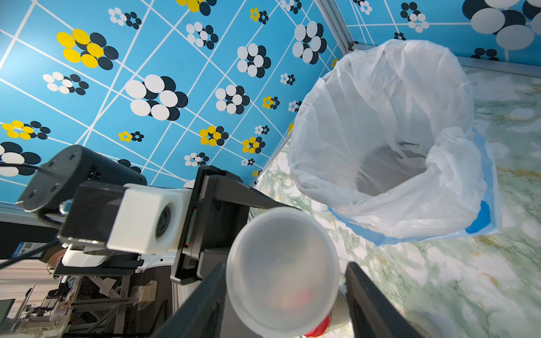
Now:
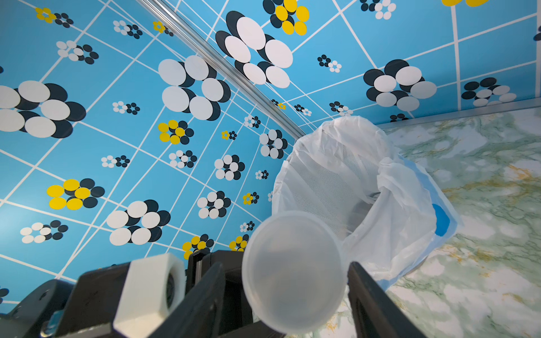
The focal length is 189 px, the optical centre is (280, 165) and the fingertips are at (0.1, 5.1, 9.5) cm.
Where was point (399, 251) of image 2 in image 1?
[410, 219]
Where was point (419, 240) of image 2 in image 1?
[438, 220]
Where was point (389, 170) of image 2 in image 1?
[453, 146]
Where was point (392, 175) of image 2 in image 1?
[454, 154]
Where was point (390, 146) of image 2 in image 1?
[470, 112]
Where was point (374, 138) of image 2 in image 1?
[453, 92]
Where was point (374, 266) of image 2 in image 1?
[377, 220]
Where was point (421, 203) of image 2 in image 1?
[467, 193]
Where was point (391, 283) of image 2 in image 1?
[387, 240]
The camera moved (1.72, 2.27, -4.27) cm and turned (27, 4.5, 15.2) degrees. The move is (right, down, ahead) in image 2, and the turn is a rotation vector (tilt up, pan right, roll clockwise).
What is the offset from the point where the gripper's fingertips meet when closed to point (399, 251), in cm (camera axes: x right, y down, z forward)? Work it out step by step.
In image 1: (410, 219)
Lens distortion: small
Without the rotation = (410, 219) rotated by (-27, -4.5, -15.2) degrees = (440, 285)
Disparity in x = 440 − 399 = 41 px
Pixels from centre = 440 − 280 = 160 px
Depth = (focal length × move right − pixels from centre × move ahead) / disparity = (189 × 1.72 − 160 × (-4.27)) / 41 = (325.08 − (-683.2)) / 41 = 1008.28 / 41 = 24.6 cm
Right of the camera ≈ 15.4 cm
Down from the camera ≈ 10.5 cm
From the fingertips = (right, down, depth) − fingertips = (15.4, 10.5, 24.6) − (0.1, 5.1, 9.5) = (15.3, 5.4, 15.1) cm
Would closing now pinch that exact spot? no
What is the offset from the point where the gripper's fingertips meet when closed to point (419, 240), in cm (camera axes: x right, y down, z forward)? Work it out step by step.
In image 1: (438, 220)
Lens distortion: small
Without the rotation = (438, 220) rotated by (-27, -4.5, -15.2) degrees = (468, 276)
Disparity in x = 468 − 419 = 49 px
Pixels from centre = 468 − 280 = 188 px
Depth = (focal length × move right − pixels from centre × move ahead) / disparity = (189 × 1.72 − 188 × (-4.27)) / 49 = (325.08 − (-802.76)) / 49 = 1127.84 / 49 = 23.0 cm
Right of the camera ≈ 16.8 cm
Down from the camera ≈ 8.6 cm
From the fingertips = (right, down, depth) − fingertips = (16.8, 8.6, 23.0) − (0.1, 5.1, 9.5) = (16.7, 3.5, 13.5) cm
Would closing now pinch that exact spot? no
